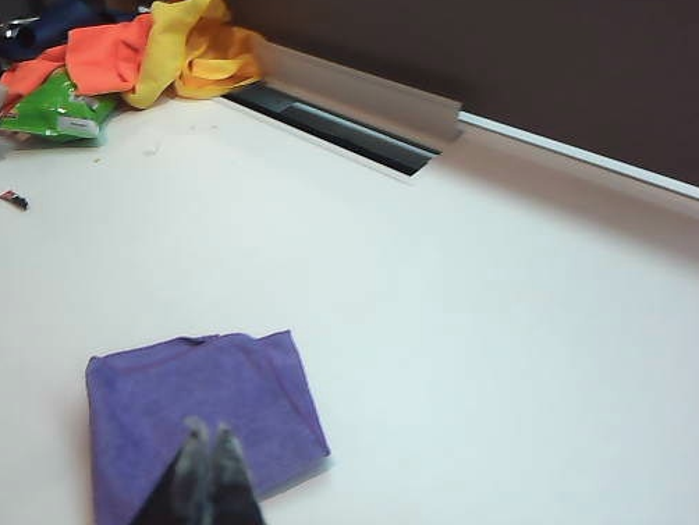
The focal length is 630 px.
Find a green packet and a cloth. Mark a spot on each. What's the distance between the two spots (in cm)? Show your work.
Green packet: at (59, 114), depth: about 87.2 cm
Cloth: at (241, 382), depth: about 53.3 cm
Difference across the image: about 37.6 cm
Depth difference = 87.2 - 53.3 = 33.9 cm
Total distance = sqrt(difference across the image^2 + depth difference^2) = sqrt(37.6^2 + 33.9^2) = 50.6 cm
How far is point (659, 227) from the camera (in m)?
0.643
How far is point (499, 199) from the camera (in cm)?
70.5
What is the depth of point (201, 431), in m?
0.486
